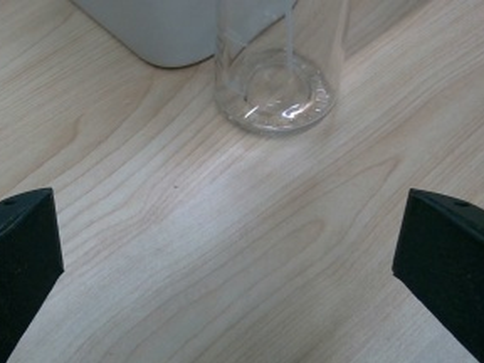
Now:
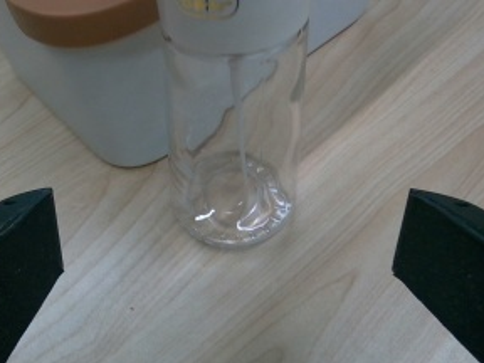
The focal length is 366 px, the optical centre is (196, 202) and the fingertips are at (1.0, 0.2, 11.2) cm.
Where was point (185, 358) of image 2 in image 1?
[228, 228]
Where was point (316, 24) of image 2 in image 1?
out of view
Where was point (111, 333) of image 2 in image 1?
[156, 206]
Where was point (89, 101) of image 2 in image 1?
out of view
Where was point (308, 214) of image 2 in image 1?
[352, 106]
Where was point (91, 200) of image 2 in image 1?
[135, 97]
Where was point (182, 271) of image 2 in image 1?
[224, 155]
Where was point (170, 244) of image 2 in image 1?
[213, 132]
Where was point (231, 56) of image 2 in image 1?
out of view
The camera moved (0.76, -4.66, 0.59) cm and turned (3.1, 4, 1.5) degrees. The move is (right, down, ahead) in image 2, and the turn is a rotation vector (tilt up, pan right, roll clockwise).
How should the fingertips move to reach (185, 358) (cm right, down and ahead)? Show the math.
In image 1: (228, 228)
Lens distortion: small
With the camera's turn undone = (228, 228) rotated by (-3.1, -4, -1.5) degrees = (203, 247)
Disparity in y = 247 − 358 = -111 px
Pixels from centre = 247 − 202 = 45 px
Depth = (focal length × move down − pixels from centre × move ahead) / disparity = (366 × (-4.66) − 45 × 0.59) / (-111) = (-1705.56 − 26.55) / (-111) = -1732.11 / (-111) = 15.6 cm
Right of the camera = (x − centre x) × depth / focal length = (185 − 196) × 15.6 / 366 = -0.5 cm
Down from the camera = (y − centre y) × depth / focal length = (358 − 202) × 15.6 / 366 = 6.6 cm
Offset = (right, down, depth) − fingertips = (-0.5, 6.6, 15.6) − (1.0, 0.2, 11.2) = (-1.5, 6.4, 4.4) cm
Is that point where the fingertips would close? no
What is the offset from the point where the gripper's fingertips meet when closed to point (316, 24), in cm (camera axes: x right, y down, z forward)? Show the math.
In image 1: out of view, so can't triangulate
Estimated depth ≈ 23.6 cm
Right of the camera = (x − centre x) × depth / focal length = (316 − 196) × 23.6 / 366 = 7.7 cm
Down from the camera = (y − centre y) × depth / focal length = (24 − 202) × 23.6 / 366 = -11.5 cm
Offset = (right, down, depth) − fingertips = (7.7, -11.5, 23.6) − (1.0, 0.2, 11.2) = (6.7, -11.7, 12.4) cm
Is that point where the fingertips would close? no
